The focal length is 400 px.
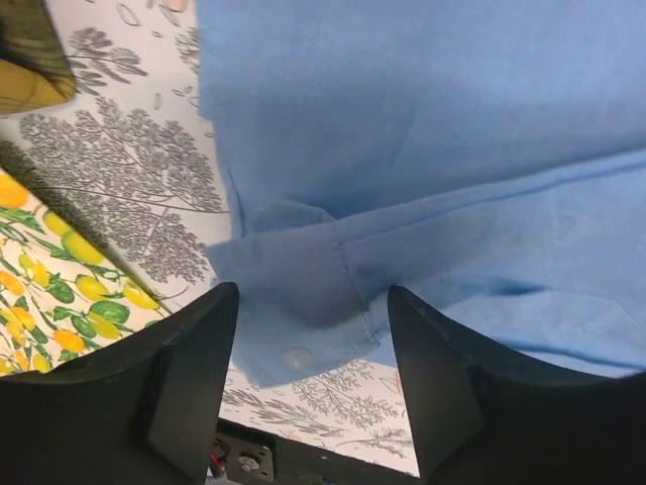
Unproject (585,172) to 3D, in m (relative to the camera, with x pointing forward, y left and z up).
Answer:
(0.132, -0.091, 0.025)

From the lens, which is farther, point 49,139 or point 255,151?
point 49,139

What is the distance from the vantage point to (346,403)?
26.0 cm

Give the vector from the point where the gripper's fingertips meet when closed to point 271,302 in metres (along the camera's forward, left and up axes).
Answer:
(0.015, 0.017, -0.005)

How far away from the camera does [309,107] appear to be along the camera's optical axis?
0.472 ft

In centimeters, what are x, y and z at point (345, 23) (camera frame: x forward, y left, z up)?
(12.6, -1.0, 7.1)

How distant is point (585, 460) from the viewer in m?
0.05

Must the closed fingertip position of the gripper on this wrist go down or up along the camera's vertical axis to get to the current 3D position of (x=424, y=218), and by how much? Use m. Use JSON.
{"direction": "up", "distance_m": 0.028}

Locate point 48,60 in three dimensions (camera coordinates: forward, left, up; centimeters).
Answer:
(15.9, 10.8, 7.5)

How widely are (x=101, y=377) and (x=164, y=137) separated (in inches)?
5.30

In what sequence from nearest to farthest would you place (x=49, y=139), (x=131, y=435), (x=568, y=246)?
(x=131, y=435), (x=568, y=246), (x=49, y=139)

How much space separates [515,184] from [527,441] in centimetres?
10.5

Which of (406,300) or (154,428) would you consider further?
(406,300)

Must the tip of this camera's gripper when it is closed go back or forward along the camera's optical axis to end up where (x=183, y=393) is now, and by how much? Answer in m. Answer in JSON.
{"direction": "back", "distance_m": 0.055}

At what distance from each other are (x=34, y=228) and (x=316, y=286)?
158 millimetres

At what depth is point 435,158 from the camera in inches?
5.64

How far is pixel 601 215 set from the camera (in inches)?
5.45

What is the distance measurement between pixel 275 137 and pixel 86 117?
94 millimetres

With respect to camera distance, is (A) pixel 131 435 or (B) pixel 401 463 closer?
(A) pixel 131 435

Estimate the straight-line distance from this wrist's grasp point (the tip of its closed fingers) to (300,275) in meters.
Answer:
0.01

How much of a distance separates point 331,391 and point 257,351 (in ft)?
0.32

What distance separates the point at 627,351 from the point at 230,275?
171mm

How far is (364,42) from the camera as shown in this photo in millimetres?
128

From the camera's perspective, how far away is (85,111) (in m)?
0.18

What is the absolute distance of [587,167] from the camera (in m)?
0.13

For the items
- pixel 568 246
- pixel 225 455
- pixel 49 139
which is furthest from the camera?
pixel 225 455

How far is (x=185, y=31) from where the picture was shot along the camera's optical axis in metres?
0.14
